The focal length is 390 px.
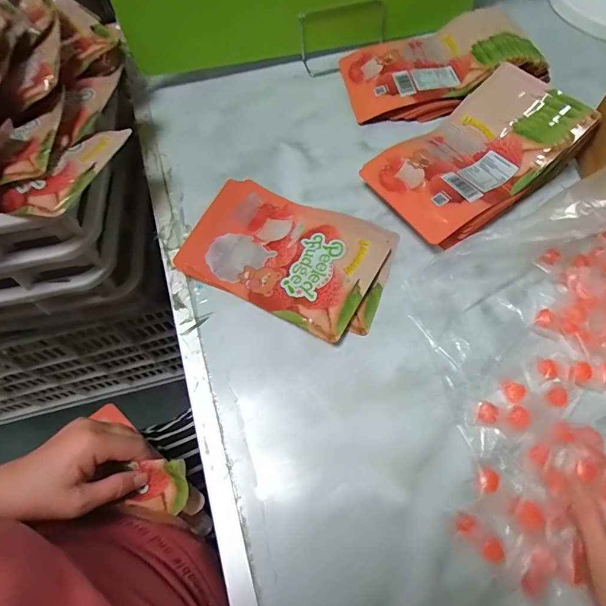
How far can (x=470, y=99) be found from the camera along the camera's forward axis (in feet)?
1.81

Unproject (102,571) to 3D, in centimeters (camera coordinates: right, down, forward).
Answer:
(-15.4, 20.7, 31.7)

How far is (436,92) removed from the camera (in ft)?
1.95

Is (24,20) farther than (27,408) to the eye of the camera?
No

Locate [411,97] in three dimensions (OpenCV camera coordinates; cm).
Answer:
(16.9, -31.9, 59.4)

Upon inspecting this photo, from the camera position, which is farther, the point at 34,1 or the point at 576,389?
the point at 34,1

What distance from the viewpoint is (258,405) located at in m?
0.44

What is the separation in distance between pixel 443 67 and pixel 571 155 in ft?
0.83

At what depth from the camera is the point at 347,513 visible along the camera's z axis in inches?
15.39

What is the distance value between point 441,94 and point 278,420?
0.54 m

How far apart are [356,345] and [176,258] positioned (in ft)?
0.84

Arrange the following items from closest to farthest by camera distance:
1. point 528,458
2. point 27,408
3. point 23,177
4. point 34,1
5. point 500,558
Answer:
point 500,558 → point 528,458 → point 23,177 → point 34,1 → point 27,408

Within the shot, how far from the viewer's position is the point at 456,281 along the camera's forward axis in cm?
48.3

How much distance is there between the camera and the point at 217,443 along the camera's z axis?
0.43 meters

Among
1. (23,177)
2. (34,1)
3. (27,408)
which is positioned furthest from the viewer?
(27,408)

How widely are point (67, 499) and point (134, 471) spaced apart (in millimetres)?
60

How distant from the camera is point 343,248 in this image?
19.70 inches

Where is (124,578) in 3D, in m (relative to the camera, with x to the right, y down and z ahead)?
(-0.142, 0.218, 0.326)

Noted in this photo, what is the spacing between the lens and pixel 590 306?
437mm

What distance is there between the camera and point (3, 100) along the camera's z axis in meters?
0.48

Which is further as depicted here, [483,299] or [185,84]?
[185,84]

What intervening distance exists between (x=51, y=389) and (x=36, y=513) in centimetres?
77.5

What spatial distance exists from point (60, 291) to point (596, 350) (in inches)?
26.61
